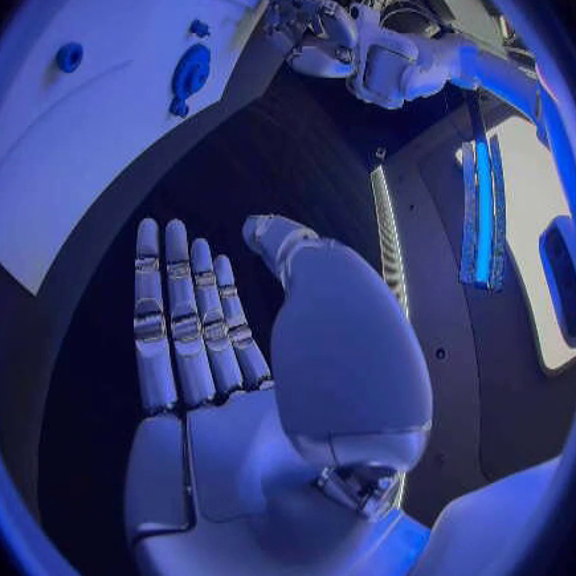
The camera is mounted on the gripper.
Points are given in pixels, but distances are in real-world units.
How far is the point at x=400, y=254 from the point at x=428, y=221? Round it. Answer: Approximately 0.5 meters.
Distance of the point at x=428, y=221 from the lens? Round it. Answer: I'd estimate 1.6 meters.
Given the point at x=379, y=192 and the point at x=150, y=158, return the one closer to the camera. Answer: The point at x=150, y=158 is closer to the camera.
Is the point at x=427, y=199 in front of the point at x=385, y=142, as seen from the camera? Answer: Yes
Okay, how far behind the point at x=400, y=254 does the point at x=383, y=231 sit? Round it. Answer: Around 0.4 meters, I think.
what's the real distance the point at x=379, y=192 to the point at x=385, y=142
Round it. Answer: Just about 0.8 meters.
